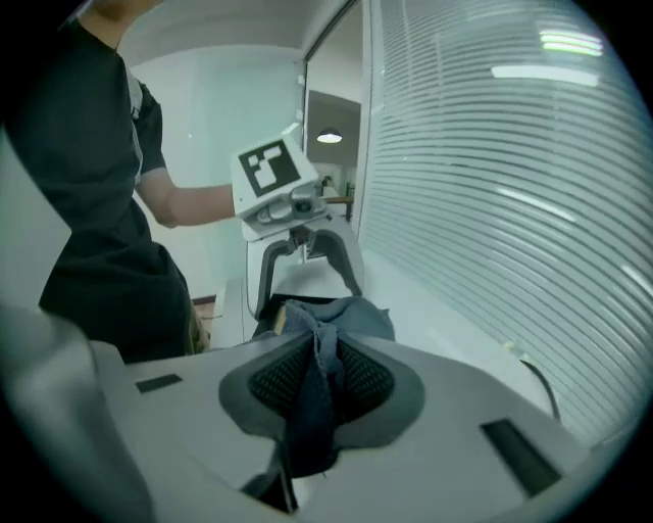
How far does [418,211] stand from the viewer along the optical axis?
1.295 feet

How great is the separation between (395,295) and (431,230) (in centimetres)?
27.6

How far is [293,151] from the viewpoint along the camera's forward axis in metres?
0.137

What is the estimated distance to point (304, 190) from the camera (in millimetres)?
145

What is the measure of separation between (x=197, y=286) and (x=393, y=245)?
5.711ft

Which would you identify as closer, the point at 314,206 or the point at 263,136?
the point at 314,206

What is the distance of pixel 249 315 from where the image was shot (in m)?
0.169

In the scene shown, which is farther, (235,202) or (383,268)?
(383,268)

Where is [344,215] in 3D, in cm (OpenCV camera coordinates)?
(22.9, -56.7, 200.7)

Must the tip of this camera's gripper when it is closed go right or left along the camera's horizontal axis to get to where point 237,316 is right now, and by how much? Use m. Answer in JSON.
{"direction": "left", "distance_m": 0.103}

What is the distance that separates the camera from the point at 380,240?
548 millimetres

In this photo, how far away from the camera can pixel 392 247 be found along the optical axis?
0.500 meters

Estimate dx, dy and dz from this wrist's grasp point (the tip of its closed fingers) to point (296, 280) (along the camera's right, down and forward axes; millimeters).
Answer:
(-42, -17, 132)

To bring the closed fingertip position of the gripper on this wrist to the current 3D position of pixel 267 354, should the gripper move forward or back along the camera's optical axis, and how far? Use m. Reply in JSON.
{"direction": "back", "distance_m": 0.039}

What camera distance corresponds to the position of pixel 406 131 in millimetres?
359

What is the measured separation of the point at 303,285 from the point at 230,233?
1264 mm

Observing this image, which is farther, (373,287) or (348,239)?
(373,287)

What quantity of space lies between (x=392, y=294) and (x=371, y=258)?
0.107 m

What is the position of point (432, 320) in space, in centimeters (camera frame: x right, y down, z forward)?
(13.3, 8.0, 16.5)

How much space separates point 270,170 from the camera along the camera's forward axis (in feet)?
0.439

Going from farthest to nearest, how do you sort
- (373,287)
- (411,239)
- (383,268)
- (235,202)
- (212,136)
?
(212,136), (411,239), (383,268), (373,287), (235,202)

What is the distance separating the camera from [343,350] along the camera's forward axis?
9.4 cm

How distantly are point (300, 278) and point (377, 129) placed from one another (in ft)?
1.909

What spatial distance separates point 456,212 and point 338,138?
297.4cm

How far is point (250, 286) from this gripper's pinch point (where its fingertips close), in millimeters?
91

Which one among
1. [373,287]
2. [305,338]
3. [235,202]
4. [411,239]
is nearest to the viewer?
[305,338]

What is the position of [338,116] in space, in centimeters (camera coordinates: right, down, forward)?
(19.1, -244.6, 212.0)
